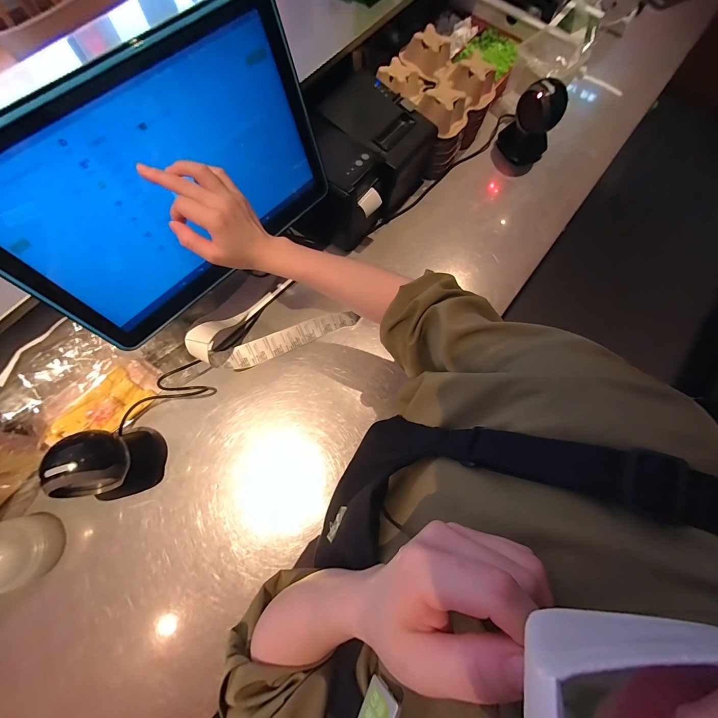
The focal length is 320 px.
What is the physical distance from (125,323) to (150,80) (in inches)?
10.32

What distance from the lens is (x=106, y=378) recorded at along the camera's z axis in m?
0.497

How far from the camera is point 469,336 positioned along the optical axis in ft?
0.922

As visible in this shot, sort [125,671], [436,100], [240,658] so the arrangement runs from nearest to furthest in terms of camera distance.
[240,658] → [125,671] → [436,100]

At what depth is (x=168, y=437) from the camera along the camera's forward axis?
526mm

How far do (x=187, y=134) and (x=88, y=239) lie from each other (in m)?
0.161

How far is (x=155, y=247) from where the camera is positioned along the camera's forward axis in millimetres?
381

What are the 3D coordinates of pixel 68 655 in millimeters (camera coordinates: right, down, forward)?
(-400, 408, 435)

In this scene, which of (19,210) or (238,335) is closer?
(19,210)

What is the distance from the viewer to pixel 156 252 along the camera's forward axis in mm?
385

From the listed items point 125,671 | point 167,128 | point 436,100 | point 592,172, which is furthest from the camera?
point 592,172

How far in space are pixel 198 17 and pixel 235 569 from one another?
66.8 centimetres

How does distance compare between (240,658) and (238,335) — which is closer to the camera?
(240,658)

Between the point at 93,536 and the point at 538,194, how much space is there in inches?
42.21

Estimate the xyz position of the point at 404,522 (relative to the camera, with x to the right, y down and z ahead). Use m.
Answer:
(0.036, 0.131, 0.252)

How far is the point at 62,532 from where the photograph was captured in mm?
473

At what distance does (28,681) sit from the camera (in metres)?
0.423

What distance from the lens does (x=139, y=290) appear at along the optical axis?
0.394m

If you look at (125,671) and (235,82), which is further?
(125,671)

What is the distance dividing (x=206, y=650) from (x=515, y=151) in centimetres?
106.6

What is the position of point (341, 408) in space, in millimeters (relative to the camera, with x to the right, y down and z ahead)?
(-31, 86, 550)

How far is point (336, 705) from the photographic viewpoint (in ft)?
0.735

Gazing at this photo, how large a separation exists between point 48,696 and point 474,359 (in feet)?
2.278
